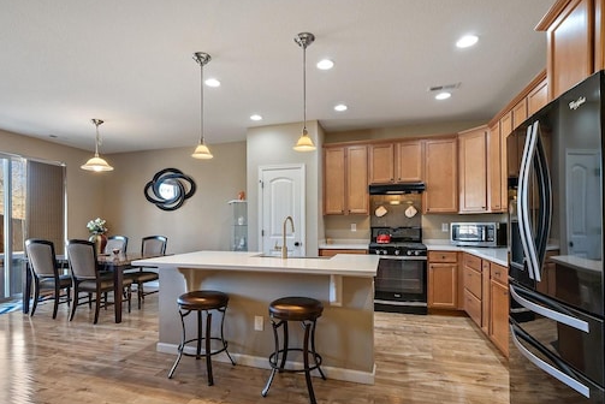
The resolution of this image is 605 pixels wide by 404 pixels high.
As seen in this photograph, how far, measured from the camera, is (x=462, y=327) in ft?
12.2

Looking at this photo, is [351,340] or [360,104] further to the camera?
[360,104]

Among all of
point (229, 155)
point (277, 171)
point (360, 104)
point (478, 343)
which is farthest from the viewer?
point (229, 155)

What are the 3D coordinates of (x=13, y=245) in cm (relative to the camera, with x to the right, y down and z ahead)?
(-463, 72, 514)

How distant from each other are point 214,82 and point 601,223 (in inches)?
129

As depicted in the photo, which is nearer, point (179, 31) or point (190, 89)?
point (179, 31)

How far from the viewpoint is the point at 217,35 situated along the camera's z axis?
2.60 metres

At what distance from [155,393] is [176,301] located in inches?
33.6

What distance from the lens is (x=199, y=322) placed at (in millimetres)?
2510

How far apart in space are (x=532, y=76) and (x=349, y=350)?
3187mm

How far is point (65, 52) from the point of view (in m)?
2.81

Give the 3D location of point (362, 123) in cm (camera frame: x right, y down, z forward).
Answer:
(88, -114, 488)

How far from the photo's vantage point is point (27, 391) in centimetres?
225

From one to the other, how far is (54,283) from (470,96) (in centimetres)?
569

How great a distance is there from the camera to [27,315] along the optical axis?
4201 millimetres

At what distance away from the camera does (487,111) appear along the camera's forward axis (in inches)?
174

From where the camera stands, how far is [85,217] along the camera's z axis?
248 inches

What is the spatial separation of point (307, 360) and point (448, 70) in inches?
115

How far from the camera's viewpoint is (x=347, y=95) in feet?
12.5

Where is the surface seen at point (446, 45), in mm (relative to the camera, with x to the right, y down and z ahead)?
(1187, -1281, 2786)

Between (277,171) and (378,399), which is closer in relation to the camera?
(378,399)

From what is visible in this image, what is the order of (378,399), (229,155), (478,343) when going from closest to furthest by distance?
(378,399), (478,343), (229,155)

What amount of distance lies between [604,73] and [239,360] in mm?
2871
